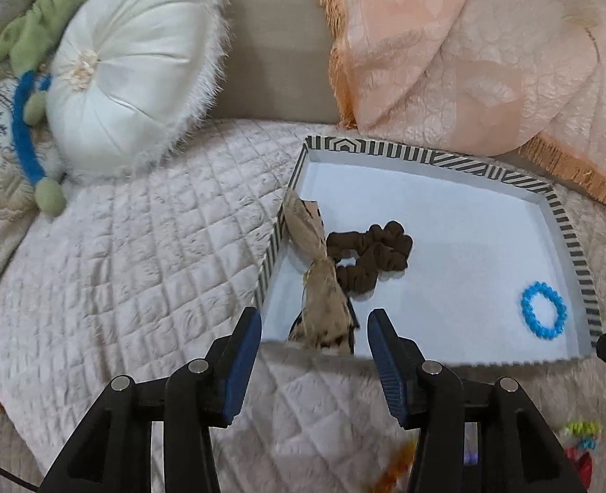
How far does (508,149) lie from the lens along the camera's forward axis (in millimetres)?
285

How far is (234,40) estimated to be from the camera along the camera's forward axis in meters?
0.329

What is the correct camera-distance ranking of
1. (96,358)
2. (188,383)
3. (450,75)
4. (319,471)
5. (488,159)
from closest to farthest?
1. (188,383)
2. (319,471)
3. (96,358)
4. (450,75)
5. (488,159)

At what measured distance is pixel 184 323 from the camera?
0.683 feet

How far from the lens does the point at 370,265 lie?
0.207 m

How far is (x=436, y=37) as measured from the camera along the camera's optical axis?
22.5 cm

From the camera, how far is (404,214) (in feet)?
0.845

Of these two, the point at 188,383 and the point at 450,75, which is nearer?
the point at 188,383

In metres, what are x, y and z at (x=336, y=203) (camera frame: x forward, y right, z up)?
(0.271, 0.034, 0.043)

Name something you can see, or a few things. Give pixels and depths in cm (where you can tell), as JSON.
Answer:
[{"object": "peach fringed blanket", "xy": [492, 59], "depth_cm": 22.1}, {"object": "tray", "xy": [575, 245]}, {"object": "blue spiral hair tie", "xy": [542, 310]}, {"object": "white round cushion", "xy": [131, 72], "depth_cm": 24.4}, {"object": "brown scrunchie", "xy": [371, 251], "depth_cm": 21.2}, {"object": "beige bow clip", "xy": [322, 289], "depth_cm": 18.6}]

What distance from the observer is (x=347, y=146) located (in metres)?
0.286

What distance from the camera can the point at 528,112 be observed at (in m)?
0.230

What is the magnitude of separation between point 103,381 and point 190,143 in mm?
341

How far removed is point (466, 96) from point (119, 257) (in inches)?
18.23

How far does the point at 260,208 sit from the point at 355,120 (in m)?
0.206

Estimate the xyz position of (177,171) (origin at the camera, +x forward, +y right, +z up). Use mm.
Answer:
(328, -167, 100)

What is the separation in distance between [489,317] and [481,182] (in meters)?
0.173

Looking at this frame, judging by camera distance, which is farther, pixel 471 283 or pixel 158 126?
pixel 158 126
